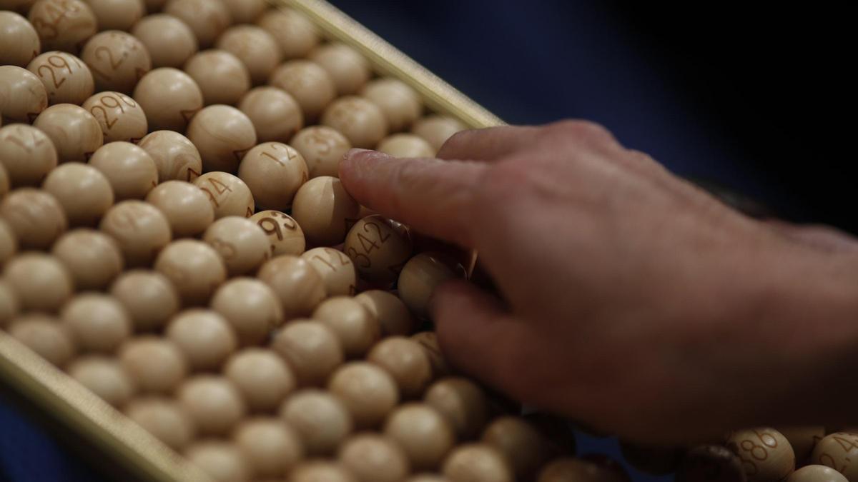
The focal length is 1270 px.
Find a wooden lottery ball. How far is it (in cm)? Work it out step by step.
Location: (317, 420)
Edges: (289, 397), (342, 440)
Apparent span = √((342 − 289)² + (440 − 397)²) = 68 px
Physical span ≈ 1.9 cm
Distance from the camera = focal length × physical span ÷ apparent span = 1270 × 1.9 ÷ 68 = 35.5 cm
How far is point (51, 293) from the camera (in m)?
0.350
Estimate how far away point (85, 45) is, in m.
0.435
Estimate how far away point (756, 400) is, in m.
0.351
